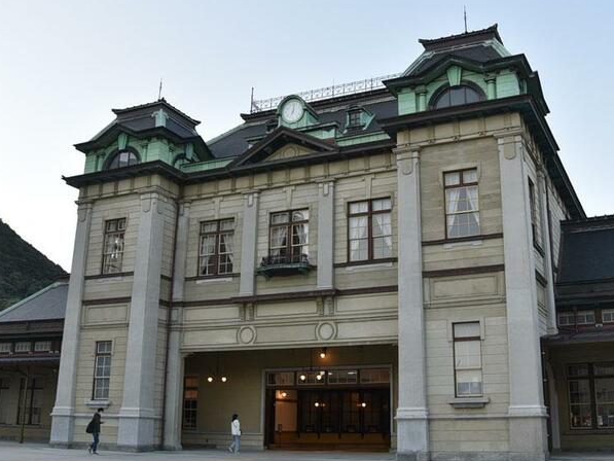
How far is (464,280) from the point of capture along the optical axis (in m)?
21.8

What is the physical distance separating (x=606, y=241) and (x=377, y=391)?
431 inches

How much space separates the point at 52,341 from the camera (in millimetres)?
34045

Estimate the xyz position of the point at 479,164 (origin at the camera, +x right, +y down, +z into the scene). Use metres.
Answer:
(5.49, -2.11, 22.51)

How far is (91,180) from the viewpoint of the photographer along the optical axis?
29398 millimetres

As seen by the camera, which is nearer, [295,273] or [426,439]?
[426,439]

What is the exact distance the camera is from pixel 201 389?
1171 inches

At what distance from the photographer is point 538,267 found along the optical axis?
907 inches

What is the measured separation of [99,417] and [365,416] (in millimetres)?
10669

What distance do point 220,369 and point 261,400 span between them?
90.9 inches

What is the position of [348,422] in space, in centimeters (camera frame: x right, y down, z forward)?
(172, 800, 2986)

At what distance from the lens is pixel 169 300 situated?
2774cm

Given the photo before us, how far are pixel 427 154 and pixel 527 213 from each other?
387 cm

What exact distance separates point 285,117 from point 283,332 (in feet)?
27.2

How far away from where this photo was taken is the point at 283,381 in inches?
1134

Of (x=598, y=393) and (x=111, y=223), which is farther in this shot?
(x=111, y=223)

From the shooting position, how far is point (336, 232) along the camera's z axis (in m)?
25.3

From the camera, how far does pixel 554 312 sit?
24.4 m

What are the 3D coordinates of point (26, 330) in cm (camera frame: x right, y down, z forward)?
(-1330, 476, 3489)

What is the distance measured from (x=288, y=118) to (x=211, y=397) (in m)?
11.7

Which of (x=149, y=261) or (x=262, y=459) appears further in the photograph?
(x=149, y=261)
